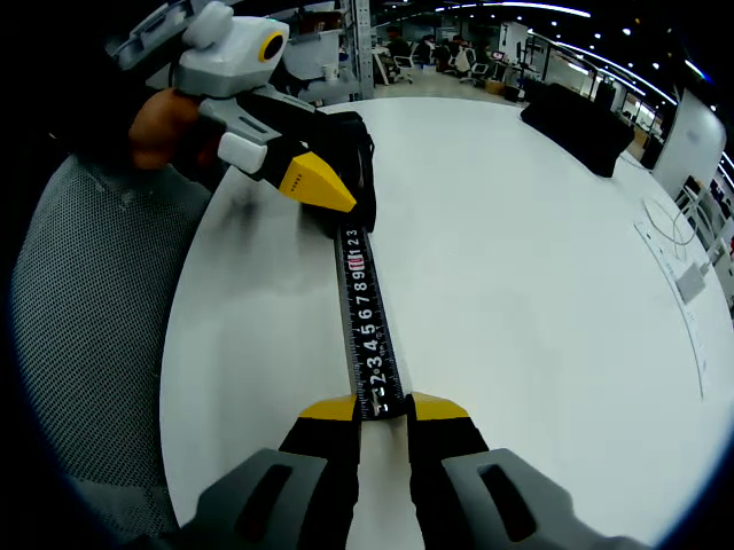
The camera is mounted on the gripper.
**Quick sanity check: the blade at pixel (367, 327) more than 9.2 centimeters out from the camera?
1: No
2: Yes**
2

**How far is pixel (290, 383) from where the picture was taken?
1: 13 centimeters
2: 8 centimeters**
1

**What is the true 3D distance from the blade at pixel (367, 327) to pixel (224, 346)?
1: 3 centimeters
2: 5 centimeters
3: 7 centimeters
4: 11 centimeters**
4

